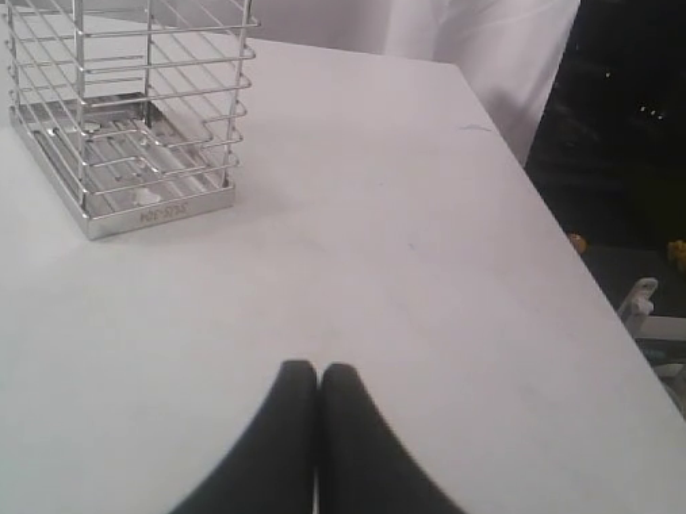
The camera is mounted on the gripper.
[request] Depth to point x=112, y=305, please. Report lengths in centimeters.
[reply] Around 37.7 cm.
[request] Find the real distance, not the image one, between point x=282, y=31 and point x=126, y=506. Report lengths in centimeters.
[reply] Around 60.6 cm.
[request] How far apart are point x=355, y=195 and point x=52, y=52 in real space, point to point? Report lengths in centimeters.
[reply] Around 34.0 cm.
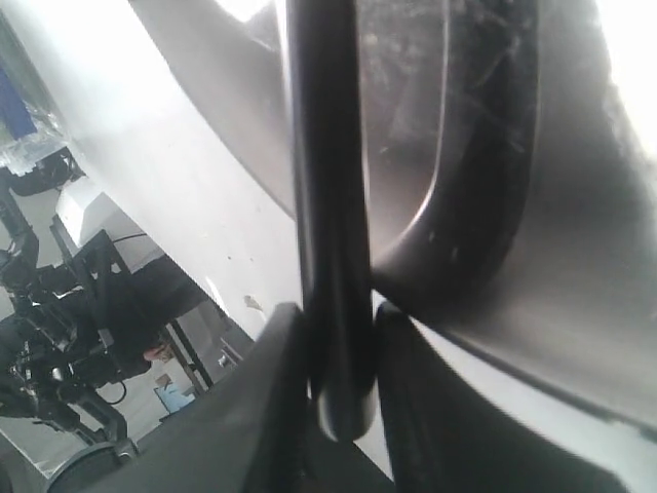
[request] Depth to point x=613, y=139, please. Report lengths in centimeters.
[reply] Around 8.4 cm.
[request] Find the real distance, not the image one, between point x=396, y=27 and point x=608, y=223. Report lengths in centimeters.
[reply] Around 5.9 cm.
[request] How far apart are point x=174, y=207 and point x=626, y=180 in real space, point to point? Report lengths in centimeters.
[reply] Around 32.1 cm.
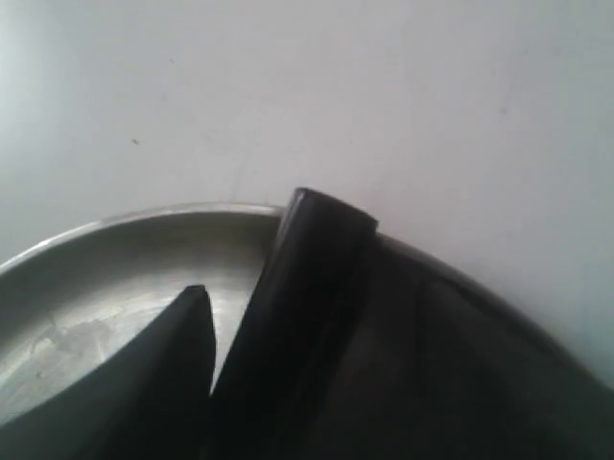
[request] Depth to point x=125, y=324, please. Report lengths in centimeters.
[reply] Around 16.6 cm.
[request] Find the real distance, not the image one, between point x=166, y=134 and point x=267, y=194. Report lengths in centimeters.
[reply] Around 5.3 cm.
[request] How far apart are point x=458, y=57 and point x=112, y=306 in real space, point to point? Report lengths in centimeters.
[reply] Around 15.6 cm.
